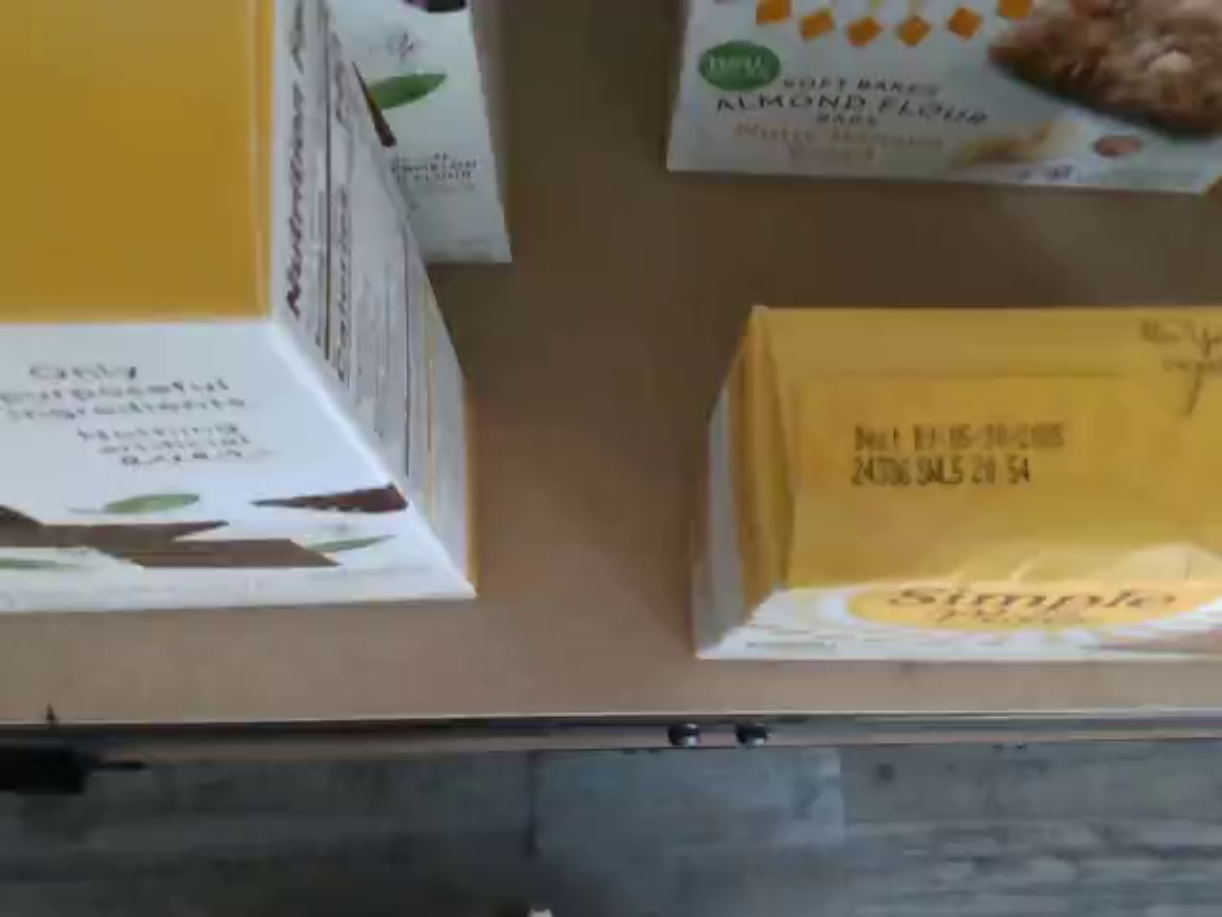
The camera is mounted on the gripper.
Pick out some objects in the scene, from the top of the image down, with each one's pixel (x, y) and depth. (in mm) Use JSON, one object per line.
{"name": "yellow and white box", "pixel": [1108, 94], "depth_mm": 274}
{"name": "yellow and white box", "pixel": [230, 373], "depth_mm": 120}
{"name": "yellow and white box", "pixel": [905, 484], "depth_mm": 164}

